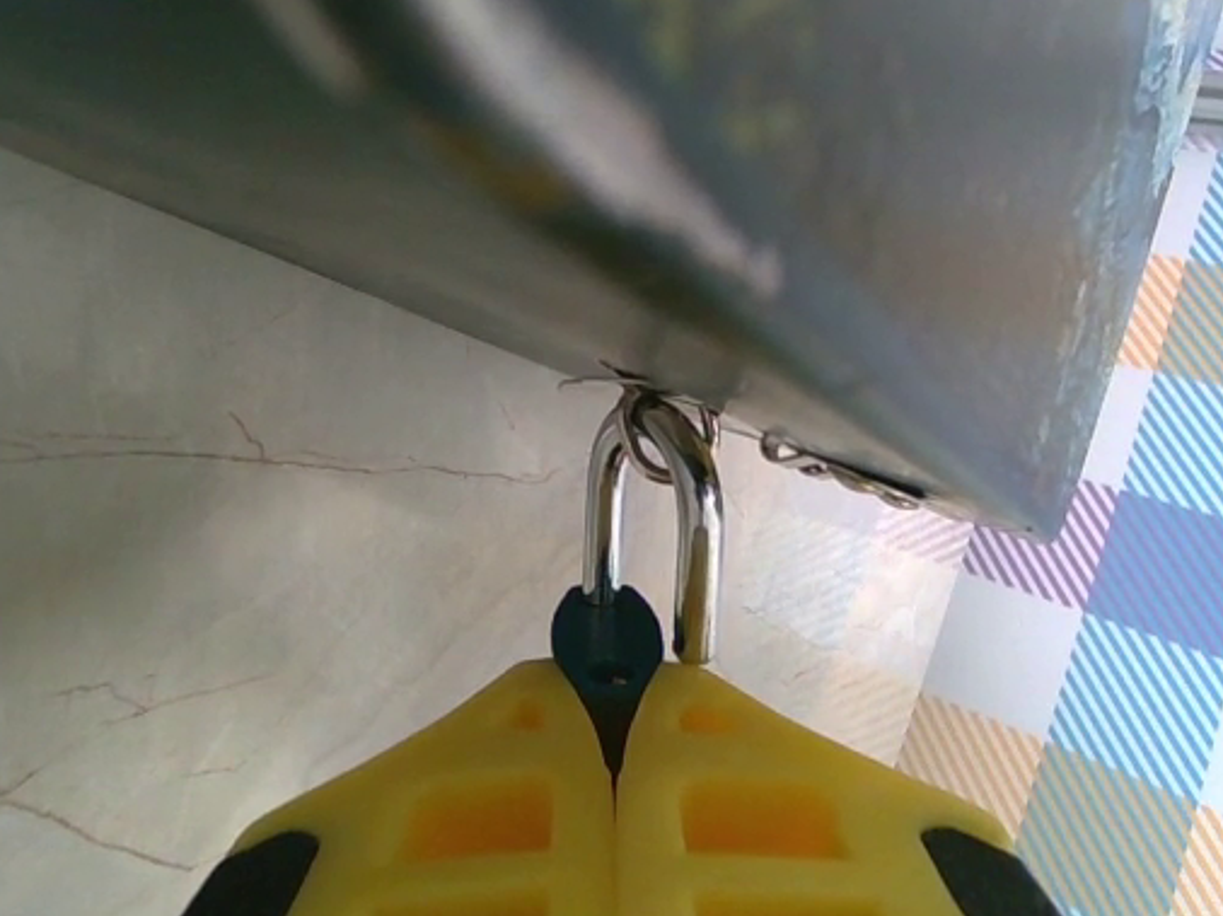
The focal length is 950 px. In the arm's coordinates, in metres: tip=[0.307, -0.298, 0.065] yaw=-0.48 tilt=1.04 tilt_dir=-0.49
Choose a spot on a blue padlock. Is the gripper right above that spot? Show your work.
Blue padlock: pixel (607, 636)
Where the gripper would land: (289, 578)
Gap right in the image ≈ 0.004 m
Gap up in the image ≈ 0.007 m, after correcting for the viewing angle (in raw pixels, the point is below the landing spot)
Image right, in the arm's axes = (cos(yaw), sin(yaw)) = (cos(-0.48), sin(-0.48)) = (0.887, -0.462)
Image up, in the arm's axes = (-sin(yaw), cos(yaw)) = (0.462, 0.887)
Move = gap right × image right + gap up × image up = 0.004 × (0.887, -0.462) + 0.007 × (0.462, 0.887) = (0.007, 0.004) m
New position = tip + move = (0.307, -0.298) + (0.007, 0.004) = (0.314, -0.294) m
Length of the move = √(0.007² + 0.004²) = 0.008 m
Lined up (within 0.02 m)? 0.008 < 0.02, so yes
